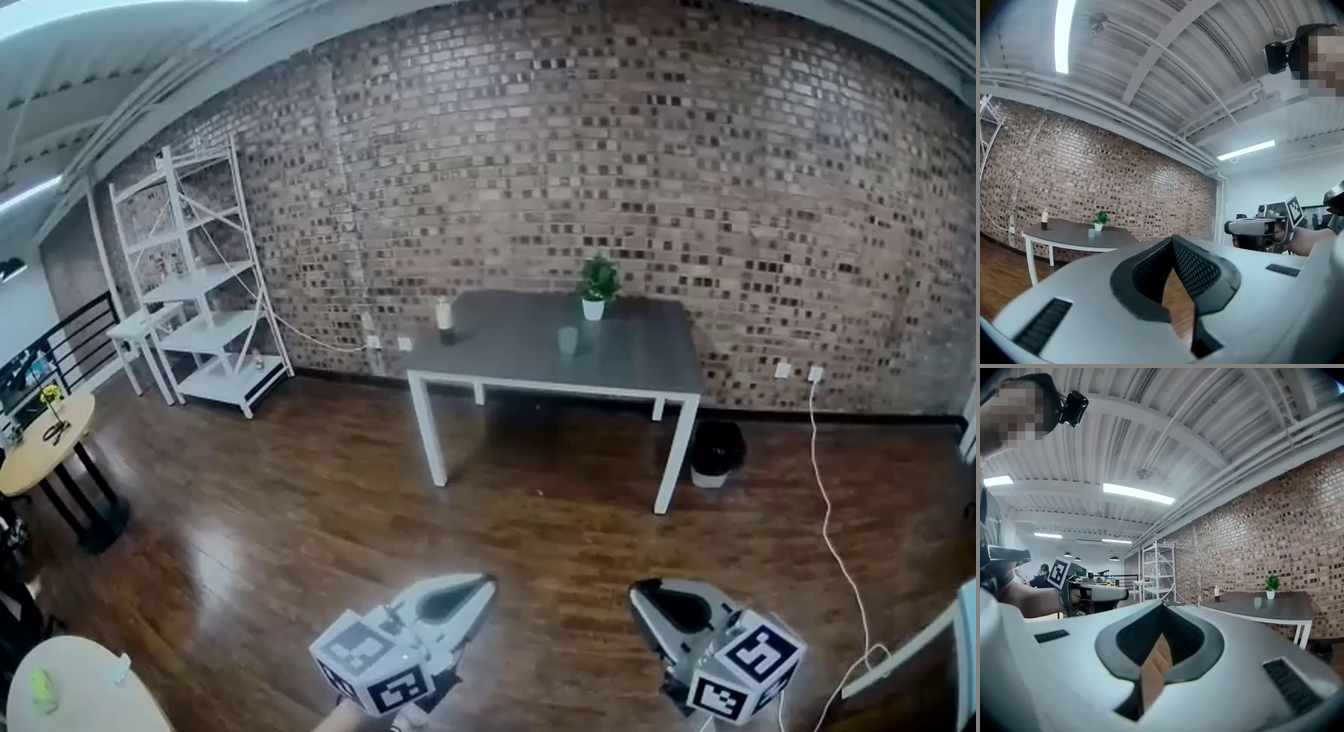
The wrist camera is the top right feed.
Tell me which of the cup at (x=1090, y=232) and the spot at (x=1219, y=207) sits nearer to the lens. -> Pretty sure it's the cup at (x=1090, y=232).
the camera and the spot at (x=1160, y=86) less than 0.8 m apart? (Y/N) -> N
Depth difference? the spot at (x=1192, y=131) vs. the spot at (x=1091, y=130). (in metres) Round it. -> Roughly 0.5 m farther from the camera.
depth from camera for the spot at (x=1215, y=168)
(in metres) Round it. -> Depth: 3.0 m.
